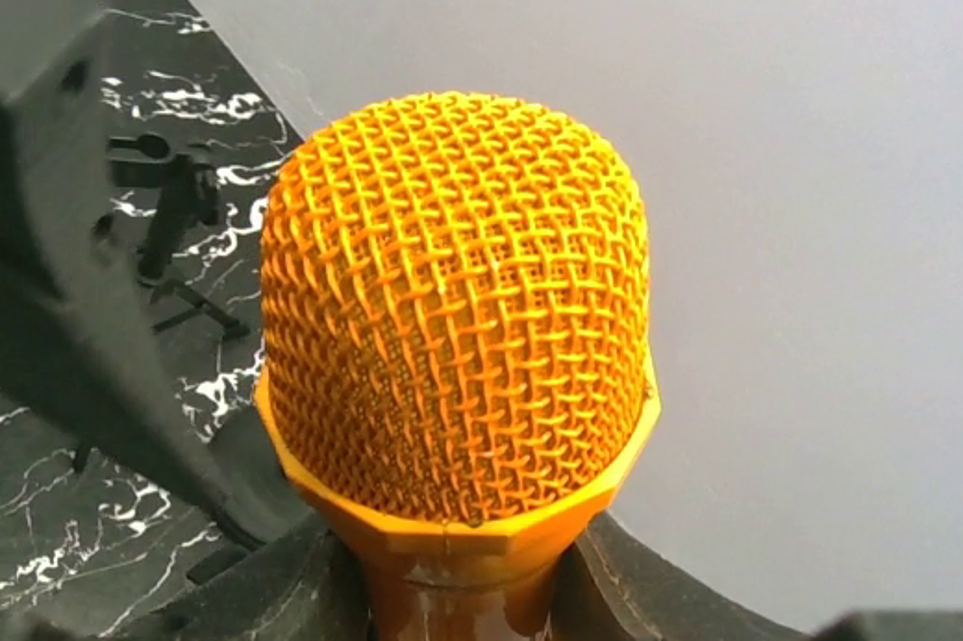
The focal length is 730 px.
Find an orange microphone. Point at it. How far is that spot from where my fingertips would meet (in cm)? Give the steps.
Where the fingertips would meet: pixel (462, 491), depth ≈ 14.9 cm
Orange microphone: pixel (458, 404), depth ≈ 7.6 cm
Forward = object depth − fingertip depth = 7.6 − 14.9 = -7.3 cm
Right of the fingertips ≈ 0.0 cm
Down from the fingertips ≈ -1.9 cm
Total distance = √(forward² + right² + down²) = √((-7.3)² + 0.0² + (-1.9)²) = 7.5 cm
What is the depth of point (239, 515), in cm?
49.0
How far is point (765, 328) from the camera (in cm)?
54.1
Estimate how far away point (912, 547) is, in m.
0.555
